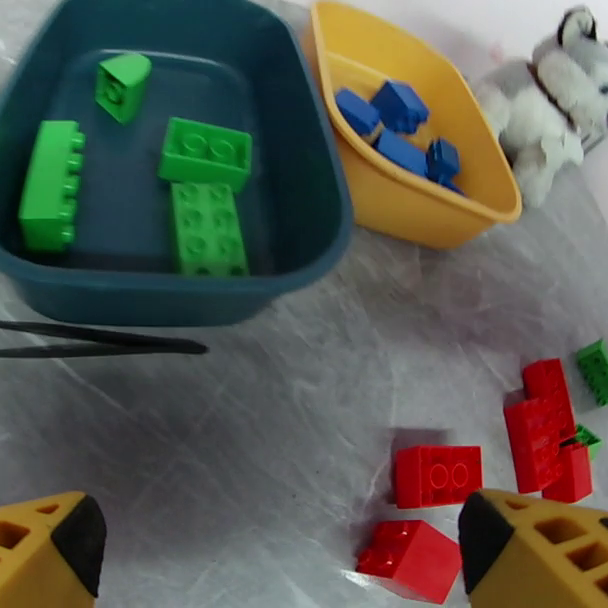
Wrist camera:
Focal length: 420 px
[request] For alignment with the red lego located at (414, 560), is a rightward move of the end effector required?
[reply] Yes
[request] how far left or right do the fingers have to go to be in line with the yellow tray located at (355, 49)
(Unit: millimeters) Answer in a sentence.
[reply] The left/right gap between the gripper fingers and the yellow tray located at (355, 49) measures 68 millimeters right.
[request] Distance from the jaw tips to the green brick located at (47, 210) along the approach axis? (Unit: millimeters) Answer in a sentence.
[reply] In the pointing direction, the distance still to close between the jaws and the green brick located at (47, 210) is 101 millimeters.
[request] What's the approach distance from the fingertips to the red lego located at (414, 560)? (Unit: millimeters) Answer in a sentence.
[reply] Along the tool axis, the red lego located at (414, 560) sits beyond the tool tip by 31 millimeters.
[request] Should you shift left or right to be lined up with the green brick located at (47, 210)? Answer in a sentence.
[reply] To line up with the green brick located at (47, 210), the gripper must shift left.
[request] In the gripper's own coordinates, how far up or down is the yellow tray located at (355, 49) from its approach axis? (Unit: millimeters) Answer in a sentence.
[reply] The TCP, moving up or down in the gripper's own frame to center on the yellow tray located at (355, 49), needs to go 155 millimeters up.
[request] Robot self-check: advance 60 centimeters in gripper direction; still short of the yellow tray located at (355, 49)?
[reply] No
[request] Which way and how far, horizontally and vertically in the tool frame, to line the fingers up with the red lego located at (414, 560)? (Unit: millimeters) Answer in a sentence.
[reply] The sideways and vertical offset from the gripper's axis to the red lego located at (414, 560) is 56 millimeters right and 87 millimeters down.
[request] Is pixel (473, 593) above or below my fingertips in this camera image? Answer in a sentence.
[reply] In the camera image, pixel (473, 593) is below the fingertips.
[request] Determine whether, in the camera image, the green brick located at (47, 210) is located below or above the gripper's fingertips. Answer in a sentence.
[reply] The green brick located at (47, 210) appears above the gripper's fingertips in the camera image.
